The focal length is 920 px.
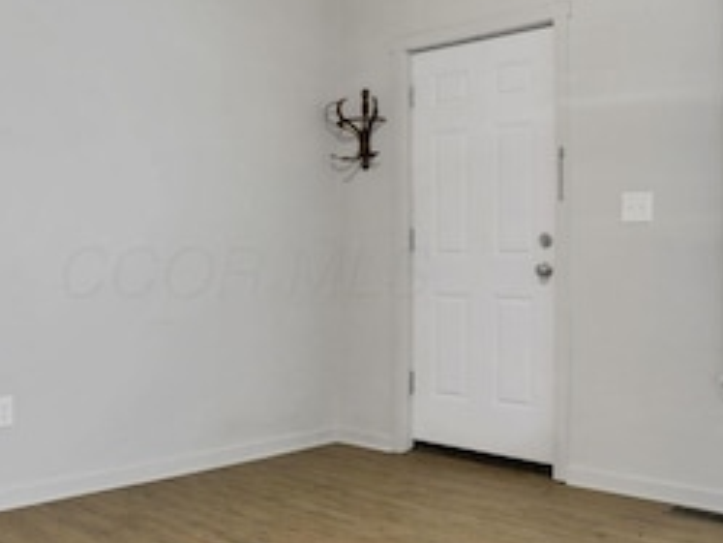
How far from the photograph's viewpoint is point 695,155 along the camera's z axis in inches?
152

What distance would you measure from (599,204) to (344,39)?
177cm

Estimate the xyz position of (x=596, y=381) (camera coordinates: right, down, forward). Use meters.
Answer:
(0.99, 0.47, 4.14)

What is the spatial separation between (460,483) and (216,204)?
172cm

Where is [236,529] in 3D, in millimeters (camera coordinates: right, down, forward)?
(-476, 966, 3420)

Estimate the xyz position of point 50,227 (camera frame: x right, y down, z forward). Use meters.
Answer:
(-1.31, -0.18, 3.73)

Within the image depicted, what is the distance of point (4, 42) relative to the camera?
3.56 meters

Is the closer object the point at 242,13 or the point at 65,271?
the point at 65,271

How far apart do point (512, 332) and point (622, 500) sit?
0.90 meters

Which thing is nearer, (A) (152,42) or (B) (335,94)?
(A) (152,42)

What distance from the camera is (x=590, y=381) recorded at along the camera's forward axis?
4.15m

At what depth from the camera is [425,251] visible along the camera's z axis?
188 inches

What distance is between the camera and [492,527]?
11.6 feet

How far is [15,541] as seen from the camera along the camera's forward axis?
3.17 m

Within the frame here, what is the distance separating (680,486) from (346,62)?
2.69 m

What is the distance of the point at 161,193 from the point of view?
4.18m

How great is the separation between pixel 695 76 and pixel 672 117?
176 mm

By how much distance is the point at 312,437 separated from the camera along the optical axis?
4.93 m

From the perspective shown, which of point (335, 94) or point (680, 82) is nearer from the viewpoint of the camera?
point (680, 82)

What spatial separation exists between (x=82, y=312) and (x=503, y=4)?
2.38 meters

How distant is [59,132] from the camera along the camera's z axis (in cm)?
376
